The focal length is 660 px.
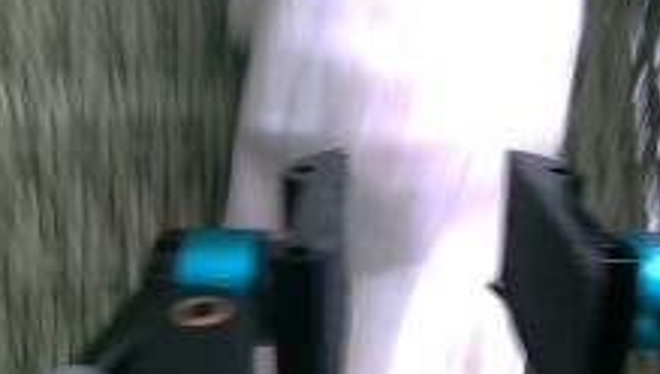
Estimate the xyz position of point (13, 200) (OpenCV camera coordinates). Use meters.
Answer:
(-0.060, 0.003, 0.128)

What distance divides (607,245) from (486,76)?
5.3cm

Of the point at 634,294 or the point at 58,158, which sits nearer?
the point at 634,294

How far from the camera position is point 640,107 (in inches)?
7.15

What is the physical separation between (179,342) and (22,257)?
7.6 cm

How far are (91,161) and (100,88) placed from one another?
0.049 feet

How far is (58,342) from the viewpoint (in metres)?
0.130

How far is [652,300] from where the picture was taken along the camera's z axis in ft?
0.247

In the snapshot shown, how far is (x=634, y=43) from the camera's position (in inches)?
7.20

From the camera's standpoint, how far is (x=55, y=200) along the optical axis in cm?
13.1

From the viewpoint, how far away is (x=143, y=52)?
0.138 m

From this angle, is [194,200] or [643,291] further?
[194,200]

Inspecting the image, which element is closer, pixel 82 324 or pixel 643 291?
pixel 643 291

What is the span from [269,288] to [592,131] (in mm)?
131

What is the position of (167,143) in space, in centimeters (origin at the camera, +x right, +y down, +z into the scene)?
(-3.4, -0.9, 13.9)

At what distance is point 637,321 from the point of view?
2.98 inches

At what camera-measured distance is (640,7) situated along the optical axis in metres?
0.181
